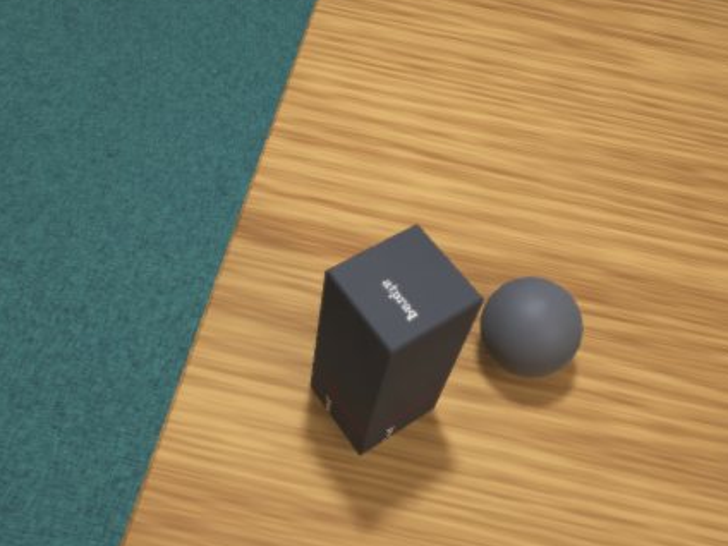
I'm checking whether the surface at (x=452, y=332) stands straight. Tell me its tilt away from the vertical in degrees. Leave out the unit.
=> 0
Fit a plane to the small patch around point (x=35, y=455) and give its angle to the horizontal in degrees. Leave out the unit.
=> 0
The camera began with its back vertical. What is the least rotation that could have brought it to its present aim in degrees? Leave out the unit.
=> 55
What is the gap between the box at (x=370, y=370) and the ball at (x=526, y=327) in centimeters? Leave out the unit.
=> 3
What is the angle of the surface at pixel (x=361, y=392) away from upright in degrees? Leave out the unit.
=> 0
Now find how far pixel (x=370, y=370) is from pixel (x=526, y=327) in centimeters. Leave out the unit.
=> 8
